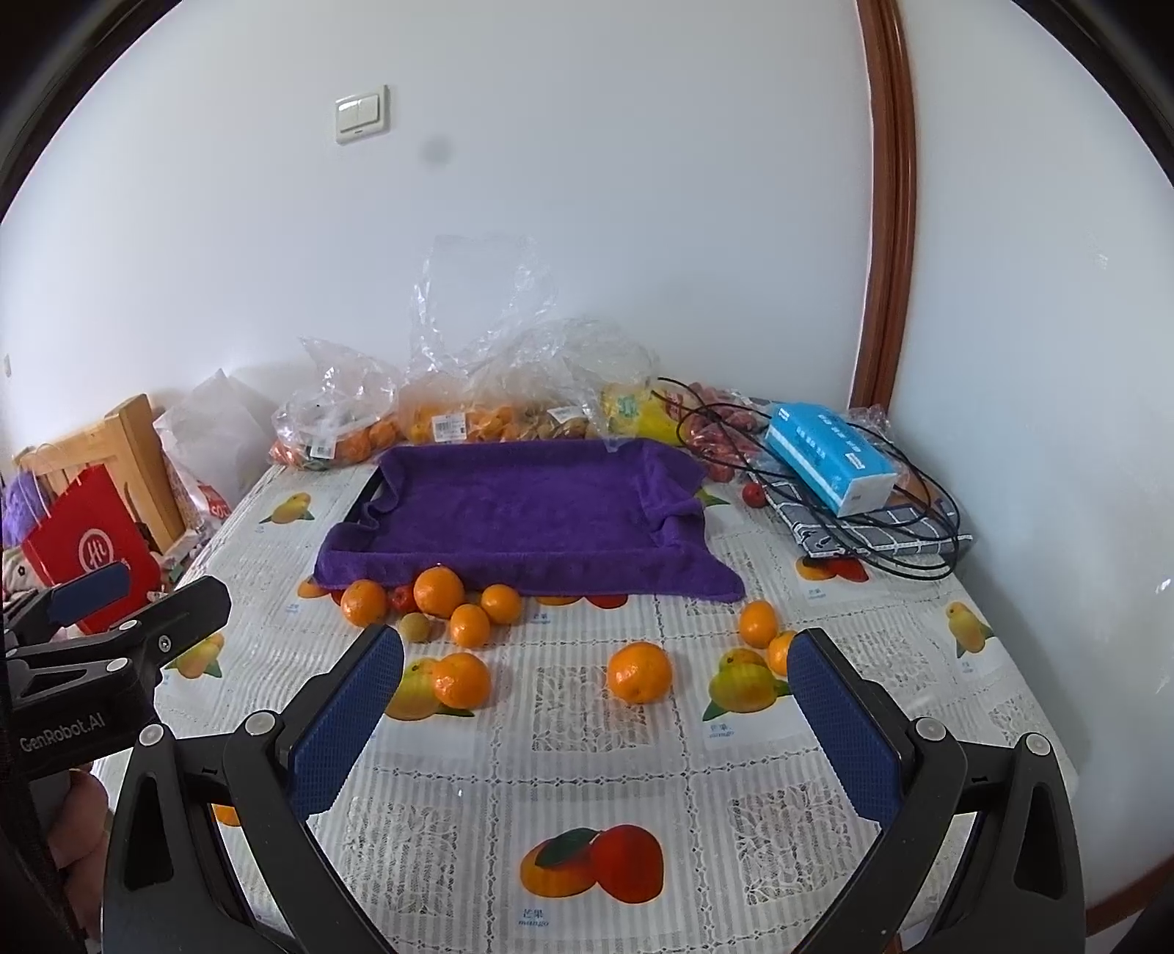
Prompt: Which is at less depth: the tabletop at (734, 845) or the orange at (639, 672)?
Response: Comparing the tabletop at (734, 845) with the orange at (639, 672), the nearer to the camera is the tabletop.

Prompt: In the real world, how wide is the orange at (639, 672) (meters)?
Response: Edge to edge, the orange at (639, 672) spans 0.046 m.

